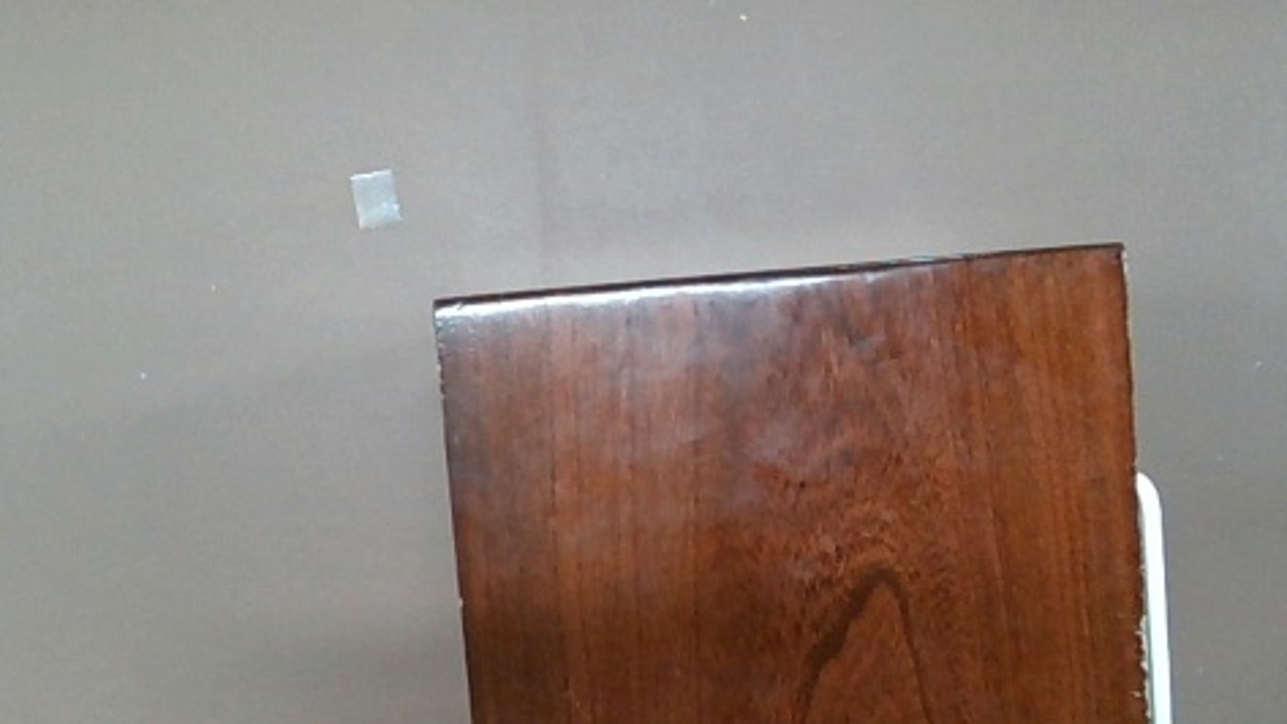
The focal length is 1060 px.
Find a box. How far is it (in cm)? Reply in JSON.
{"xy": [801, 632], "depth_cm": 39.3}
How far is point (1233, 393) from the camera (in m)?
0.598
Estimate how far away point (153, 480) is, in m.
0.599
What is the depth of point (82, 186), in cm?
59.1
